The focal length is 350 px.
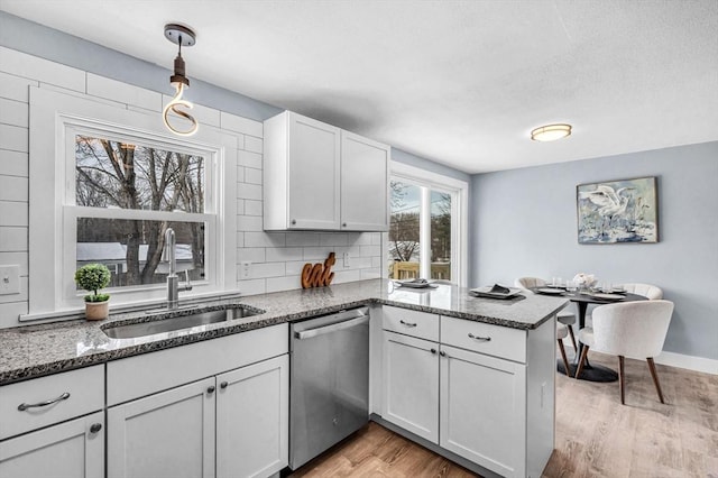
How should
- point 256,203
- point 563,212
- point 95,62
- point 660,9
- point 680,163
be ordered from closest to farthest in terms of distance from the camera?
point 660,9 → point 95,62 → point 256,203 → point 680,163 → point 563,212

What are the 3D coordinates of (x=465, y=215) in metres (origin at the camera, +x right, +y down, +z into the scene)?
(1.49, -0.32, 4.87)

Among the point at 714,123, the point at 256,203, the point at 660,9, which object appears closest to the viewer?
the point at 660,9

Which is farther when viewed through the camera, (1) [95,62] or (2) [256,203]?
(2) [256,203]

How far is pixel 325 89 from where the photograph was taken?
2289 mm

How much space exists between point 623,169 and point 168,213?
4478 millimetres

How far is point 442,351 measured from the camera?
191cm

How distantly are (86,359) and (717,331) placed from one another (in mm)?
4938

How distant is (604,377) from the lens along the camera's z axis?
123 inches

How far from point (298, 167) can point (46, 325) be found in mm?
1539

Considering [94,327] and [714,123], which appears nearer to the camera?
[94,327]

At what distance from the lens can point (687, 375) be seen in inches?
130

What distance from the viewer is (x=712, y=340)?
338cm

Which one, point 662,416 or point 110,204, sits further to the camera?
point 662,416

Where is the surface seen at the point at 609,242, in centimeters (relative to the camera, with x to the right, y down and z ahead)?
(284, 4, 391)

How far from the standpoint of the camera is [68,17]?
5.12ft

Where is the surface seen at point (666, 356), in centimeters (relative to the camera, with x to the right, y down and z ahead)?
(320, 122, 359)

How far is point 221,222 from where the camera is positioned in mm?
2246

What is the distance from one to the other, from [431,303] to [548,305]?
657mm

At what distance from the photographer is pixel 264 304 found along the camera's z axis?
6.81 feet

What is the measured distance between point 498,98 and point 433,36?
3.07 feet

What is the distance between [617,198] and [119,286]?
4680 mm

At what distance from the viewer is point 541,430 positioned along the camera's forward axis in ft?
5.98
